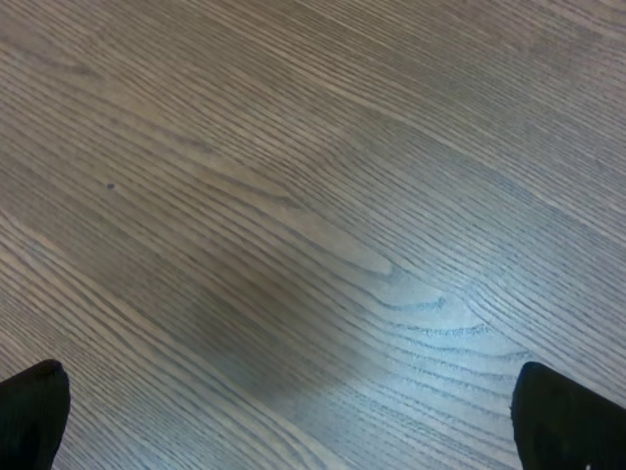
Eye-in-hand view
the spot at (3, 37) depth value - 307 mm
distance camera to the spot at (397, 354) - 275 mm
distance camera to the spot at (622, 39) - 299 mm
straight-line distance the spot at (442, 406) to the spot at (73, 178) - 294 mm
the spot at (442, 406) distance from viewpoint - 271 mm
